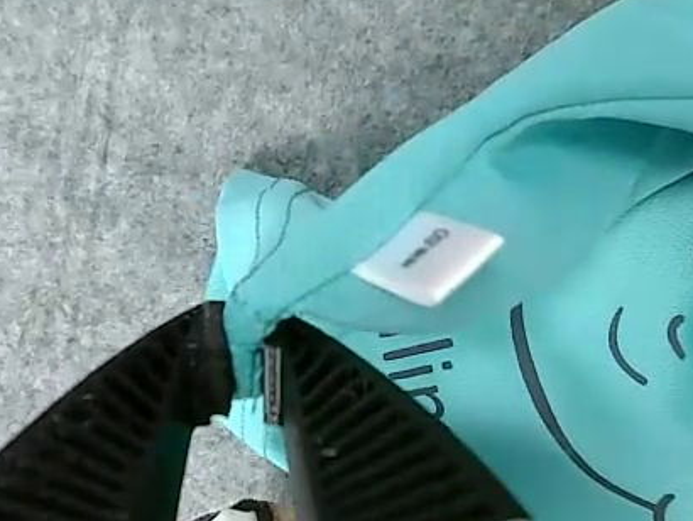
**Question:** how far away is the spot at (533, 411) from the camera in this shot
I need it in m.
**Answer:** approximately 0.188 m

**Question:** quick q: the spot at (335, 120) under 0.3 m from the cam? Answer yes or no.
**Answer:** yes

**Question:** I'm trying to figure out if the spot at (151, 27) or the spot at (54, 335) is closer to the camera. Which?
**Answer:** the spot at (151, 27)

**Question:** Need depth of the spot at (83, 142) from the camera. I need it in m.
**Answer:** approximately 0.184 m

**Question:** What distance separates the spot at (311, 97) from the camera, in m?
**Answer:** approximately 0.185 m

